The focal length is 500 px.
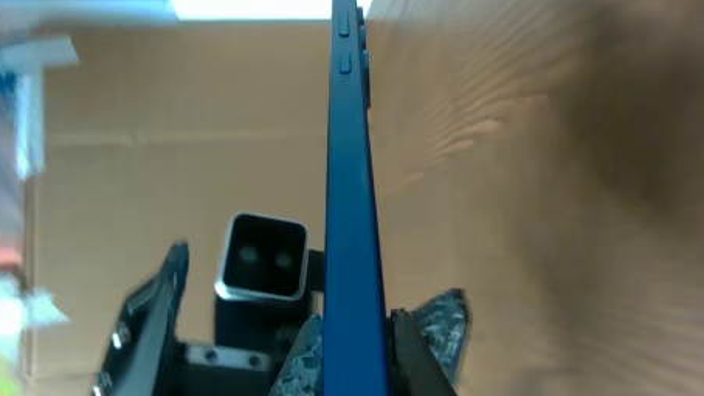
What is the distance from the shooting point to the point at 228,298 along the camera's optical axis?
24.2 cm

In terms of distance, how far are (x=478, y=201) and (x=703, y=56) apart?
264 millimetres

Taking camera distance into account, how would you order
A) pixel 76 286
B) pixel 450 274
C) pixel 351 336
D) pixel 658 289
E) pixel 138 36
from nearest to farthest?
pixel 351 336 → pixel 658 289 → pixel 450 274 → pixel 76 286 → pixel 138 36

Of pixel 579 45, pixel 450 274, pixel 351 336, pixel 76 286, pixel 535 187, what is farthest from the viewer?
pixel 76 286

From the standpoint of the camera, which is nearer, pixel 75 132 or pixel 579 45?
pixel 579 45

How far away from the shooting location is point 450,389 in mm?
68

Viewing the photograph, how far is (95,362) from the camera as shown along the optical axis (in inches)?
30.81

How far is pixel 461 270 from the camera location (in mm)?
525

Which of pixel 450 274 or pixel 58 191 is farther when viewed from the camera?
pixel 58 191

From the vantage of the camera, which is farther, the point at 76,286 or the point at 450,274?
the point at 76,286

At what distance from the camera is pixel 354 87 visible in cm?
11.5

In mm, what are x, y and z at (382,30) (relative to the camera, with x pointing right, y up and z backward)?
(49, 274, -813)

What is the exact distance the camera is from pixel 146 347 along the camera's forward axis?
15.5 cm

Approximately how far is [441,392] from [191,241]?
0.806 meters

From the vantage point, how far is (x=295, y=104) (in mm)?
876

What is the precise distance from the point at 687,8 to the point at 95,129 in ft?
2.709

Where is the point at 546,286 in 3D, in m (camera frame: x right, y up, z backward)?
(0.139, -0.063, -0.365)

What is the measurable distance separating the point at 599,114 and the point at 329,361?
28.1 cm

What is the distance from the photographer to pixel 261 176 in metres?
0.852

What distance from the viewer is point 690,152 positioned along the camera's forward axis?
0.763ft

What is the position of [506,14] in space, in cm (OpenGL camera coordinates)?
(12.4, 14.7, -39.8)

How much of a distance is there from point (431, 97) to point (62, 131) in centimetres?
60.6

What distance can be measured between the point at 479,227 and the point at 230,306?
293 mm
